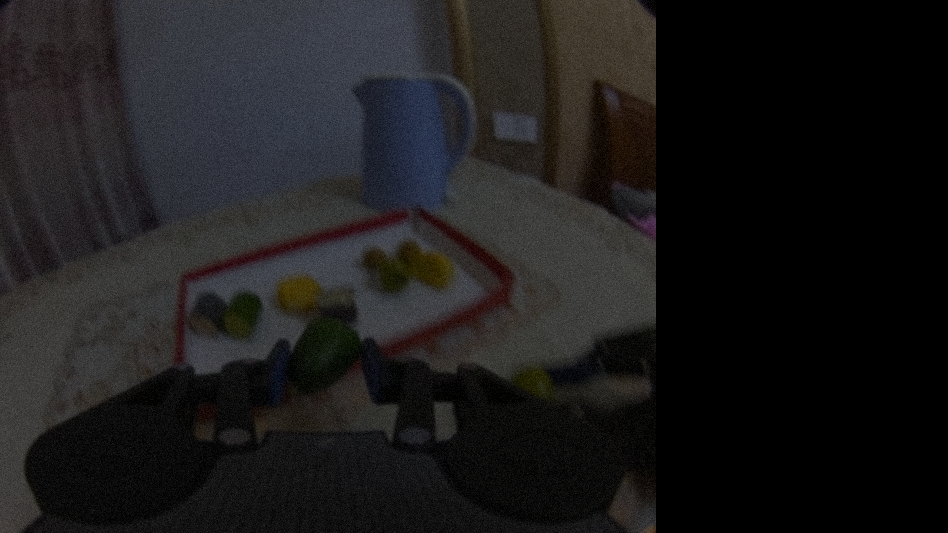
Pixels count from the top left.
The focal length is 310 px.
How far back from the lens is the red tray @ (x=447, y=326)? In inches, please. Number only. 9.7
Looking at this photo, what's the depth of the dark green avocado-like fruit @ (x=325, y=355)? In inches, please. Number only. 5.4
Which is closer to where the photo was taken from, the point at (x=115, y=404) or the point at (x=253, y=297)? point at (x=115, y=404)
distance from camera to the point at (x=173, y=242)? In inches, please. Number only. 19.4
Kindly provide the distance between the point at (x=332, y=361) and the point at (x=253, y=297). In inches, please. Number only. 6.7
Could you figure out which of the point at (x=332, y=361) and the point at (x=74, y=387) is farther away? point at (x=74, y=387)
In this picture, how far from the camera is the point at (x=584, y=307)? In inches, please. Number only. 9.9
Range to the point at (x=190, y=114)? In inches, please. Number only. 38.6
